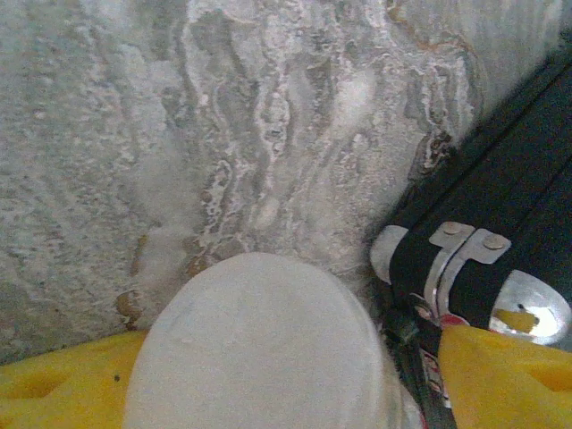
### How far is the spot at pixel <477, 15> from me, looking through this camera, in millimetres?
143

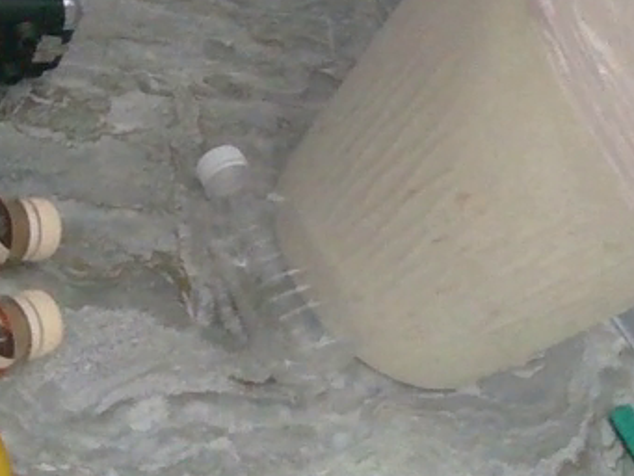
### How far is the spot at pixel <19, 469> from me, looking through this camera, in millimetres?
338

